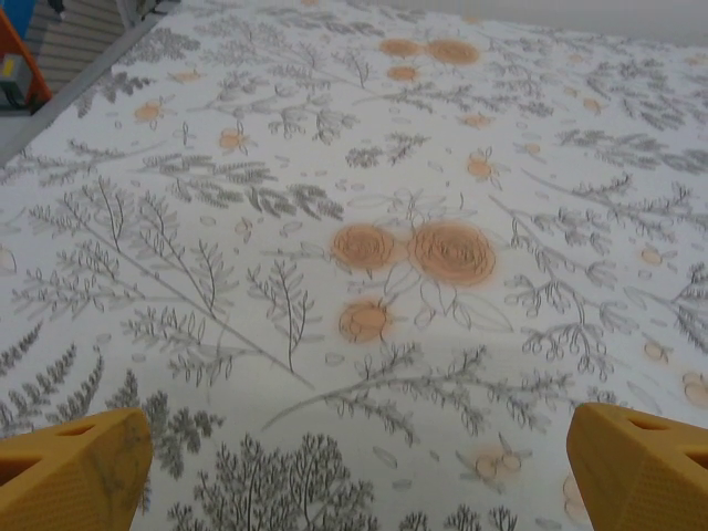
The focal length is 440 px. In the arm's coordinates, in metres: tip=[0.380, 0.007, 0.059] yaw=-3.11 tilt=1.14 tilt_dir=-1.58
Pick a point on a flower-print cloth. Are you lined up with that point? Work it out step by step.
Flower-print cloth: at (357, 240)
Going straight down, the gripper lands at: (345, 490)
Gap right in the image ≈ 0.005 m
Gap up in the image ≈ 0.106 m
Image right, in the arm's axes = (cos(yaw), sin(yaw)) = (cos(-3.11), sin(-3.11)) = (-1.000, -0.032)
Image up, in the arm's axes = (-sin(yaw), cos(yaw)) = (0.032, -1.000)
Move = gap right * image right + gap up * image up = 0.005 * (-1.000, -0.032) + 0.106 * (0.032, -1.000) = (-0.002, -0.106) m
New position = tip + move = (0.380, 0.007) + (-0.002, -0.106) = (0.378, -0.099) m
Length of the move = sqrt((-0.002)^2 + (-0.106)^2) = 0.106 m
Lined up (within 0.02 m)? 0.106 >= 0.02, so no
